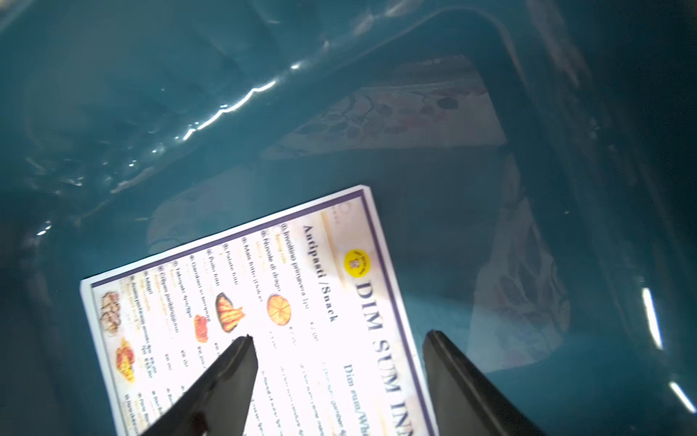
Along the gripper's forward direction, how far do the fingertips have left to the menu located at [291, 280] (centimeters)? Roughly 3.9 cm.
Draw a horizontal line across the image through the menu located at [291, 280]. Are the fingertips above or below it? The fingertips appear below the menu located at [291, 280] in the image.
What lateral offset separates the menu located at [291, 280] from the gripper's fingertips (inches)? Roughly 1.1 in left for the menu located at [291, 280].
